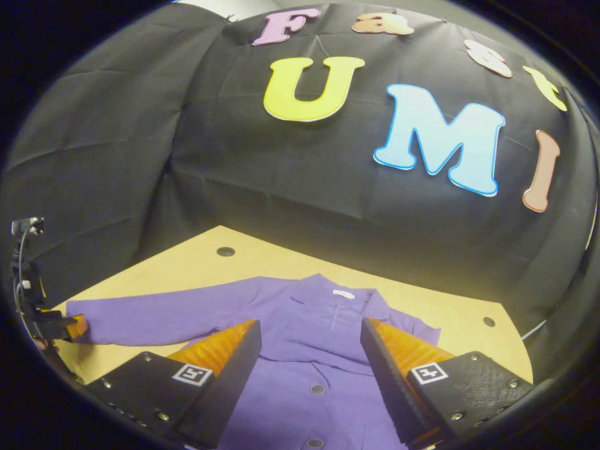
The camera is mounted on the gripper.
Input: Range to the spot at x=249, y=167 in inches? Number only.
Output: 25.3
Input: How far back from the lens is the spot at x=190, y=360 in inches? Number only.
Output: 3.0
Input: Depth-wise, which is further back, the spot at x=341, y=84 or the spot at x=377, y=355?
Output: spot at x=341, y=84
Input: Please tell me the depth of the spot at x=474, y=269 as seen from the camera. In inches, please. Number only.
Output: 18.4
